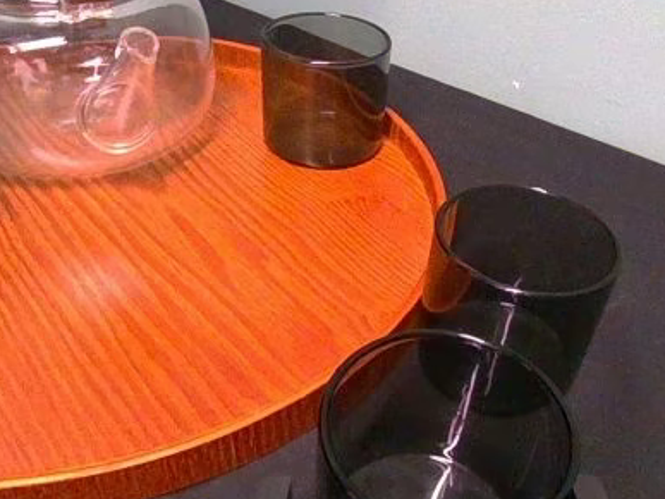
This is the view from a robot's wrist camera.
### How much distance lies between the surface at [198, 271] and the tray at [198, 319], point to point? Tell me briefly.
approx 3.0 cm

